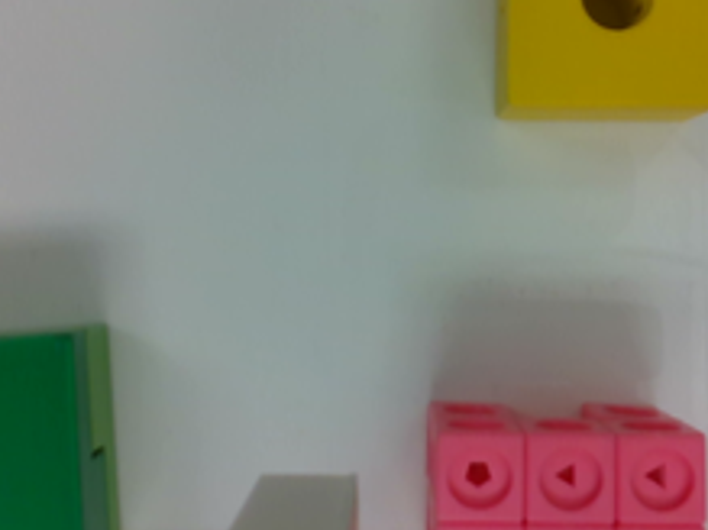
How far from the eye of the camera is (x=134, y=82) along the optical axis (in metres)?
0.252

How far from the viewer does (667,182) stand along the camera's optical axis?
0.249m

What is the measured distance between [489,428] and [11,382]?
10.7cm

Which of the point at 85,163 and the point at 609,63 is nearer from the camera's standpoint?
the point at 609,63

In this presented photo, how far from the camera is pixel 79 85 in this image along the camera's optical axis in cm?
25.3

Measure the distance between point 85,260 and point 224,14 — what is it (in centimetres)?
7.1

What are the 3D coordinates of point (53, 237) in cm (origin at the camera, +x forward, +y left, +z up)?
(25.4, 7.5, 0.7)

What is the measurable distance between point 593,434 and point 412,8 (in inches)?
4.49

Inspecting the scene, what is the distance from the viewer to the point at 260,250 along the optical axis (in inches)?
9.93

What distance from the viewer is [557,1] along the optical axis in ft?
0.728

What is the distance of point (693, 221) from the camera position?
0.816 ft

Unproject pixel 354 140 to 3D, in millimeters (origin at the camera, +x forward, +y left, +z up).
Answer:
(251, 0, 32)

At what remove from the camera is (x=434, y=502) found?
22.2cm

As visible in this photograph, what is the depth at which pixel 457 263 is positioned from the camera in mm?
251

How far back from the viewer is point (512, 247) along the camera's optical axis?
0.821 feet

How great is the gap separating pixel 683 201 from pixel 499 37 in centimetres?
6.3

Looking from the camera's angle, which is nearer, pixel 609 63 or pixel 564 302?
pixel 609 63

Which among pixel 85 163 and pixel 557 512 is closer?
pixel 557 512

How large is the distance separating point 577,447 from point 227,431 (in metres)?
0.089

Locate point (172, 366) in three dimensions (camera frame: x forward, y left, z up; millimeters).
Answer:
(253, 45, -26)

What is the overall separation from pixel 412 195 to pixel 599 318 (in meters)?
0.057
